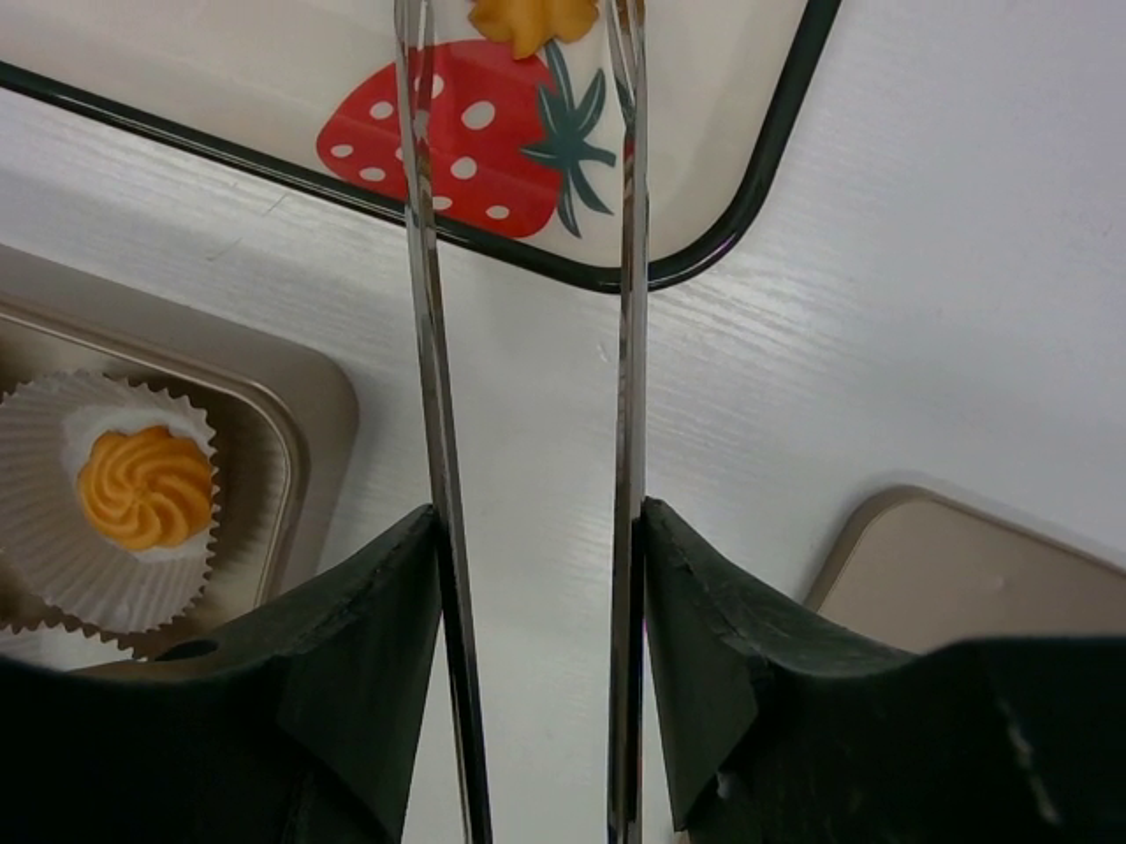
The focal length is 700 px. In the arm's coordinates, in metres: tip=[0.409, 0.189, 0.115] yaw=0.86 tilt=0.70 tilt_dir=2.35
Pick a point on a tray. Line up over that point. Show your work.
Tray: pixel (240, 83)
Spot straight below the gripper: (533, 441)
Offset right in the image ≈ -0.083 m
Offset up in the image ≈ 0.108 m
Image right, in the arm's axes = (cos(yaw), sin(yaw)) = (cos(0.86), sin(0.86)) = (0.652, 0.758)
Image up, in the arm's axes = (-sin(yaw), cos(yaw)) = (-0.758, 0.652)
Move = offset right * image right + offset up * image up = -0.083 * (0.652, 0.758) + 0.108 * (-0.758, 0.652) = (-0.136, 0.008) m
Goal = tip + move = (0.409, 0.189) + (-0.136, 0.008) = (0.273, 0.197) m
Distance to move = sqrt((-0.136)^2 + 0.008^2) = 0.136 m
Lined up before the move (within 0.02 m)? 0.136 >= 0.02, so no
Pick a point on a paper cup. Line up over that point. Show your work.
Paper cup: pixel (124, 589)
Spot straight below the gripper: (533, 441)
Offset right in the image ≈ -0.133 m
Offset up in the image ≈ -0.045 m
Image right, in the arm's axes = (cos(yaw), sin(yaw)) = (cos(0.86), sin(0.86)) = (0.652, 0.758)
Image up, in the arm's axes = (-sin(yaw), cos(yaw)) = (-0.758, 0.652)
Move = offset right * image right + offset up * image up = -0.133 * (0.652, 0.758) + (-0.045) * (-0.758, 0.652) = (-0.053, -0.130) m
Goal = tip + move = (0.409, 0.189) + (-0.053, -0.130) = (0.356, 0.059) m
Distance to move = sqrt((-0.053)^2 + (-0.130)^2) = 0.140 m
Lined up before the move (within 0.02 m)? 0.140 >= 0.02, so no
